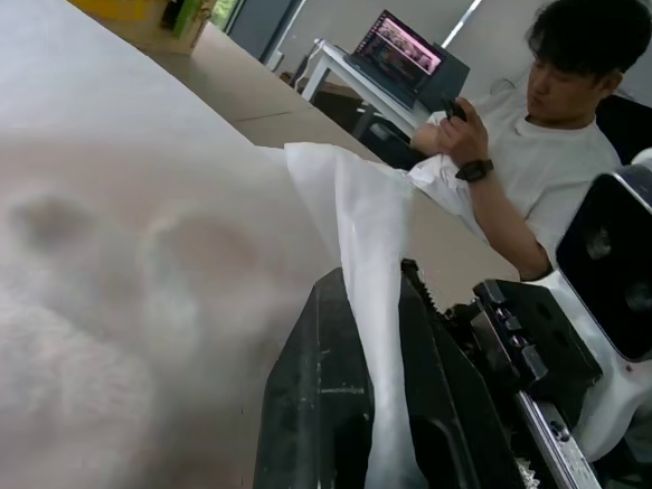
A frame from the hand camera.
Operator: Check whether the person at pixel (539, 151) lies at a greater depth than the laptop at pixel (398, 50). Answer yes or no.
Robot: no
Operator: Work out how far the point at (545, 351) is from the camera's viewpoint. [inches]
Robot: Roughly 4.4 in.
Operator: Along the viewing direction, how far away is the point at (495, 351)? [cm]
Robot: Depth: 11.8 cm.
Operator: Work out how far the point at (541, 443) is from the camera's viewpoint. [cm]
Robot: It's roughly 10.4 cm from the lens.
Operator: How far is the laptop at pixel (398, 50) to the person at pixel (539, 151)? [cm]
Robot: Roughly 67.5 cm in a straight line.
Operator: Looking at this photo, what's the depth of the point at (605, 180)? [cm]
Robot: Somewhere near 11.4 cm.
